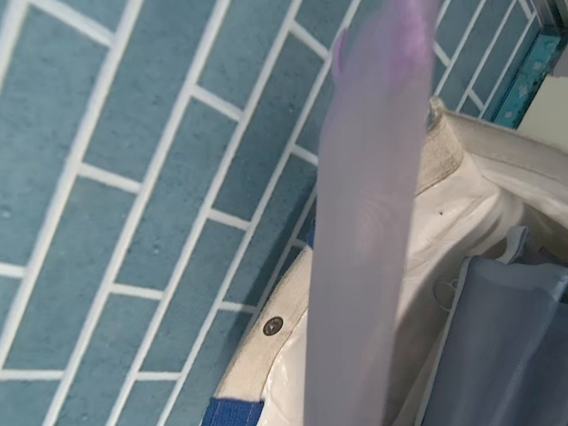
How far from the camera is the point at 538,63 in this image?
39.8 cm

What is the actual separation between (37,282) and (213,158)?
0.120m

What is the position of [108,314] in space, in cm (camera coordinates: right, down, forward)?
(-11.1, 6.1, 26.1)

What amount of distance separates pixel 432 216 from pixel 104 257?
195 millimetres

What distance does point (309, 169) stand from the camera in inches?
12.08

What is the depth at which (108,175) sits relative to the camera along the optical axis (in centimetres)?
23.2

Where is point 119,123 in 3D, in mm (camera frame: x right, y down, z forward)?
(-88, -44, 225)

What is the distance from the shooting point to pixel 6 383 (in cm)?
24.3

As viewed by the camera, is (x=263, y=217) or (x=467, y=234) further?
(x=263, y=217)

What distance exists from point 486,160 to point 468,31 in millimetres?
217

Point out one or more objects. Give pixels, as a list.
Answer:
- purple mesh pencil pouch (369, 213)

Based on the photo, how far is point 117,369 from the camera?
0.281m

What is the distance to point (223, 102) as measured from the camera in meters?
0.253

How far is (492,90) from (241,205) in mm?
290

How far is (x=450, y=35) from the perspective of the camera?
0.339 metres

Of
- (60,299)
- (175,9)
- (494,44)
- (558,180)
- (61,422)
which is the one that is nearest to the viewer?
(558,180)

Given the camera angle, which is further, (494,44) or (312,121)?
(494,44)

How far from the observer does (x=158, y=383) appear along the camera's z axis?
0.304 metres
